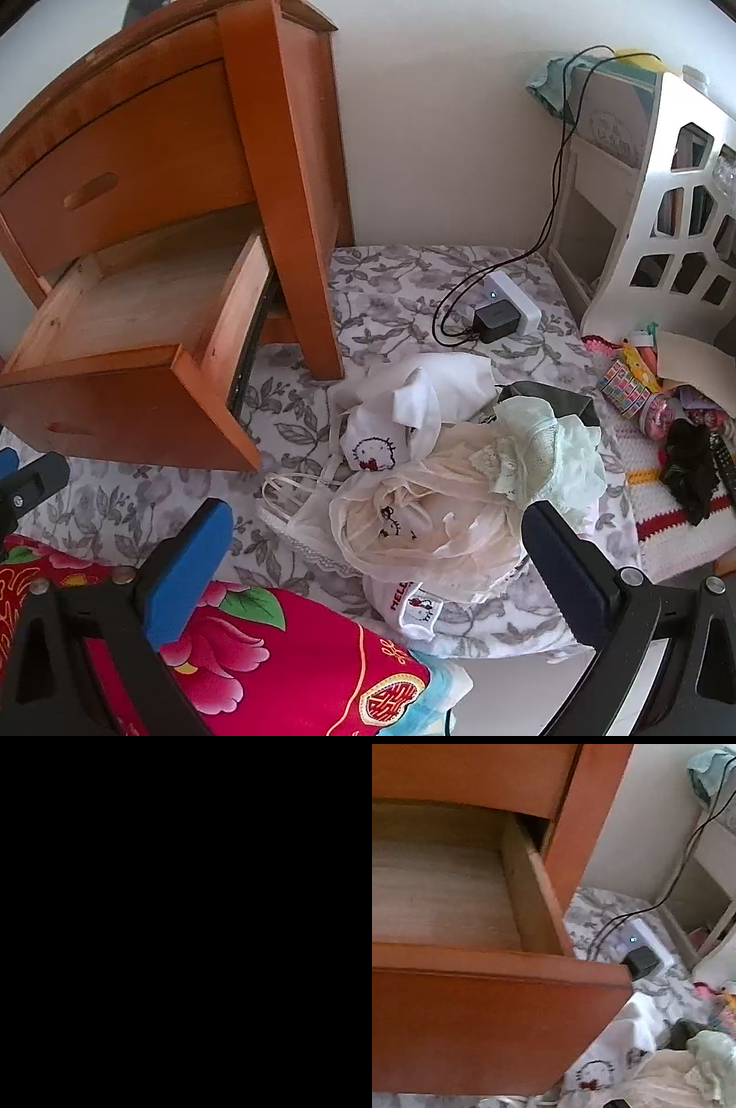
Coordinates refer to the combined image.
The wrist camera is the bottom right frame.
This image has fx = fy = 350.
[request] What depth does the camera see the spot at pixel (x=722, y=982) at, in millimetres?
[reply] 701
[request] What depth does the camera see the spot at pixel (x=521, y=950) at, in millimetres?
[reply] 314
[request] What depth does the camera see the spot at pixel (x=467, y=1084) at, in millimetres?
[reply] 225
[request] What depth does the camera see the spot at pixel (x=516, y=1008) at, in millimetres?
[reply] 170
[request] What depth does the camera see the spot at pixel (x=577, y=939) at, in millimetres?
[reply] 633
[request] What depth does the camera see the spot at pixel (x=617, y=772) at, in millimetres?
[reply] 291
